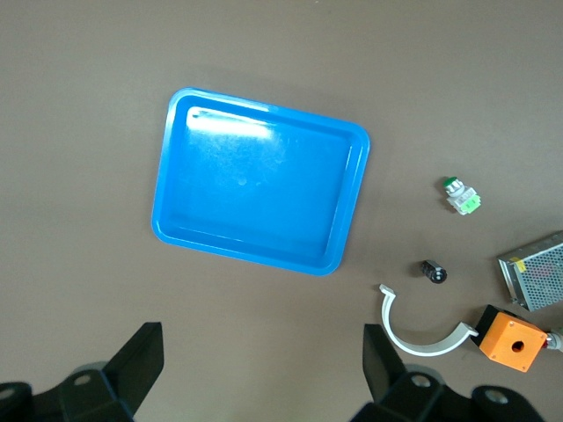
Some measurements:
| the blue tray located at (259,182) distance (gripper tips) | 17.6 in. |
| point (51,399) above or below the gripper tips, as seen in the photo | Below. |
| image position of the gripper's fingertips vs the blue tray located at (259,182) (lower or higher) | Lower. |
